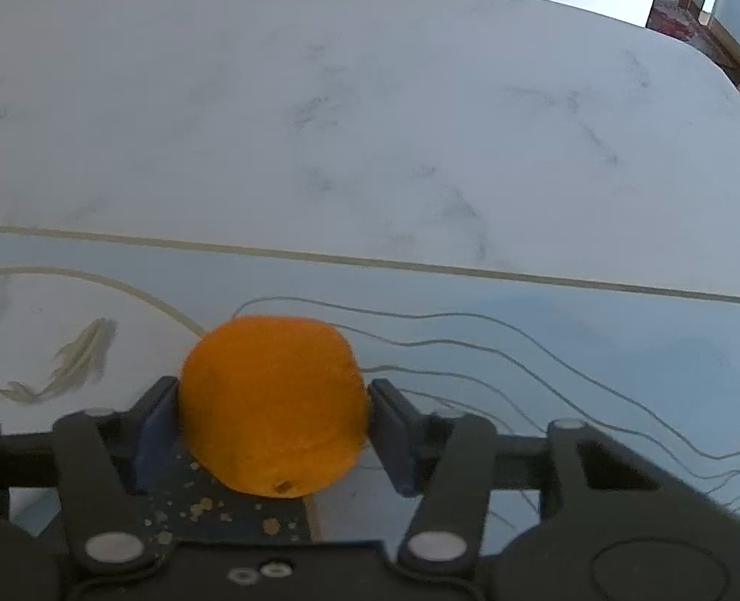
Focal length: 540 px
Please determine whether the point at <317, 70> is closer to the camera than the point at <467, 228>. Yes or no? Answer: No.
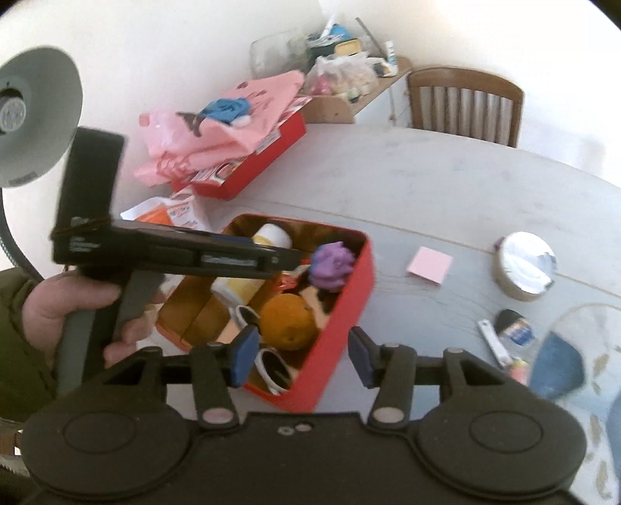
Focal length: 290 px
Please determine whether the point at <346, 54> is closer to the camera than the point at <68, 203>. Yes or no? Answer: No.
